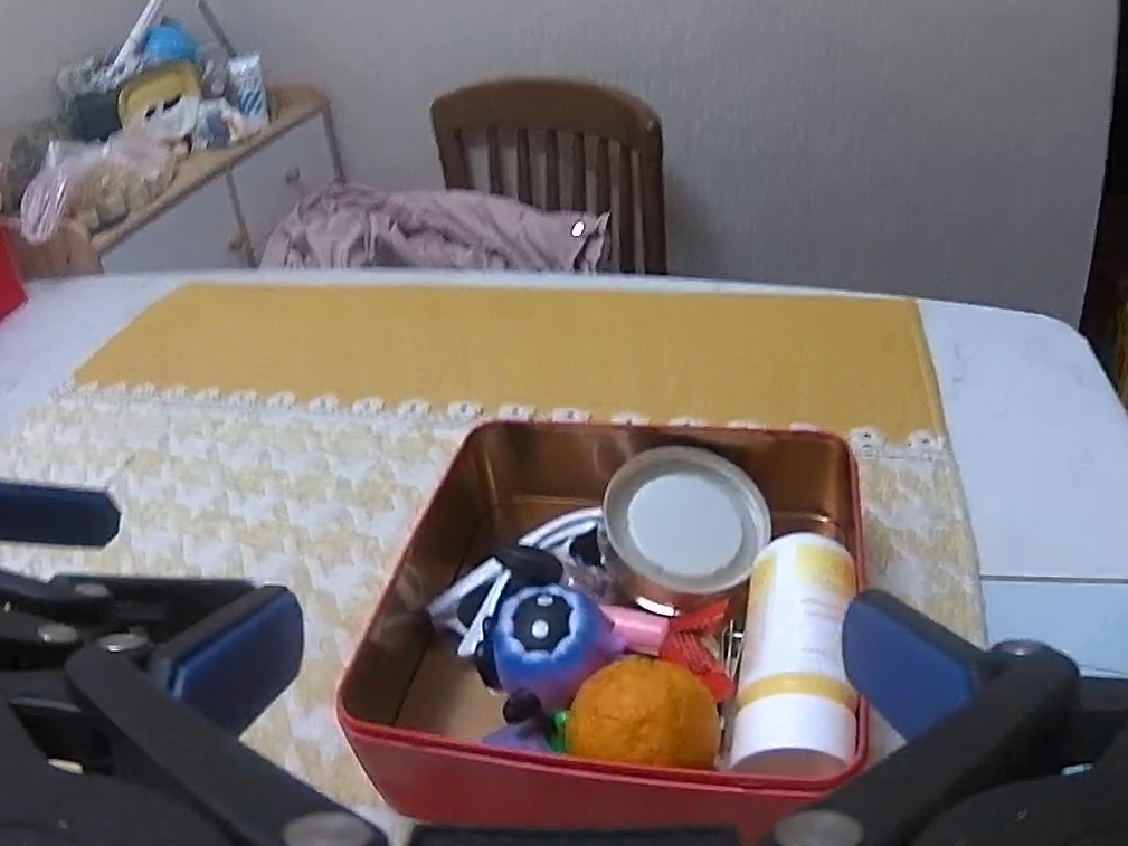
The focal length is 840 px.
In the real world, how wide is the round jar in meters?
0.076 meters
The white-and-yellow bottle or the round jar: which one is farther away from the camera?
the round jar
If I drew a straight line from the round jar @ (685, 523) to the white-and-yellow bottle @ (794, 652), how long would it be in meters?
0.095 meters
